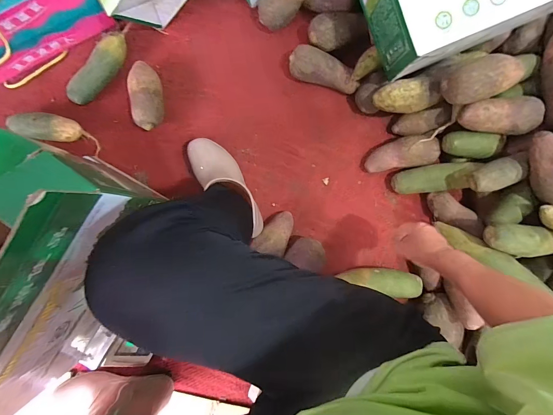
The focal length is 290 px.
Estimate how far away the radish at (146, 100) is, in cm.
62.6
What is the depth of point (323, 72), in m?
0.62
